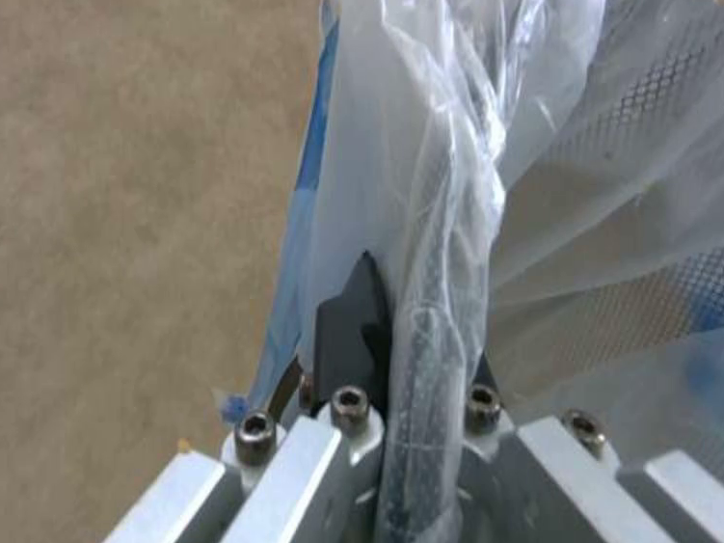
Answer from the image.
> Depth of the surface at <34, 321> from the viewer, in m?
about 0.484 meters
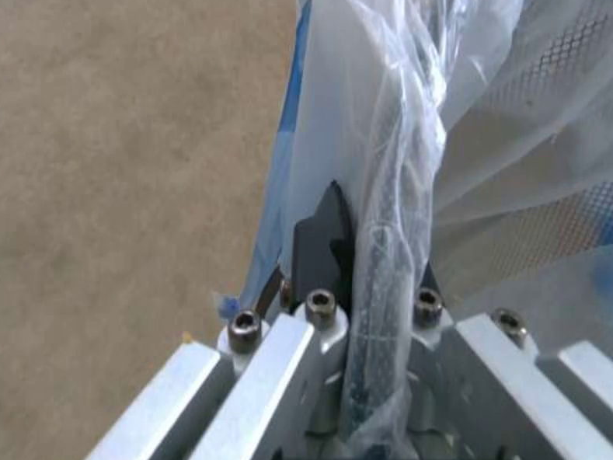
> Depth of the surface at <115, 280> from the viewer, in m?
about 0.512 meters
